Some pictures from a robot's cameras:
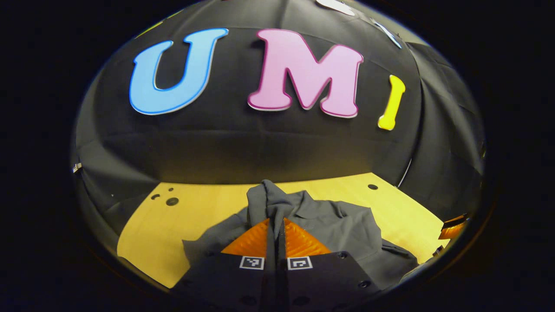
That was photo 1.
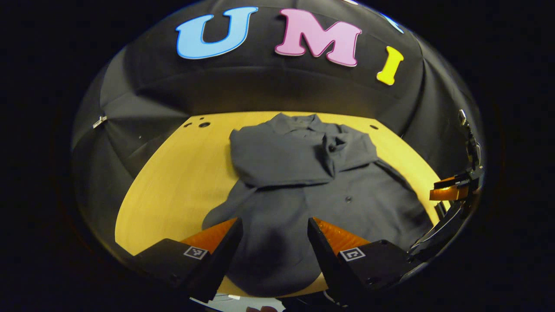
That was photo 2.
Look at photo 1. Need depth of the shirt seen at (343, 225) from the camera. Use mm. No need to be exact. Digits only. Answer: 320
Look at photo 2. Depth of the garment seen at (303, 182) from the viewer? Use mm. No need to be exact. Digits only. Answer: 247
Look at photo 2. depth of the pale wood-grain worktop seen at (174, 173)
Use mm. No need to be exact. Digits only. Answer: 283
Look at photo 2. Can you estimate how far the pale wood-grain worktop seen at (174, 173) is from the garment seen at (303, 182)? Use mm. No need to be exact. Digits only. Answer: 315
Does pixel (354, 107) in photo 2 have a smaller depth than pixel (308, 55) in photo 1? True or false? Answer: false
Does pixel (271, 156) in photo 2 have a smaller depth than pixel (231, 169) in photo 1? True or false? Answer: true
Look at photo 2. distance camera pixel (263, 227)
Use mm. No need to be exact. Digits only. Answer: 184
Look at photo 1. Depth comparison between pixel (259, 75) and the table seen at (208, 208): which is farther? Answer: table seen at (208, 208)
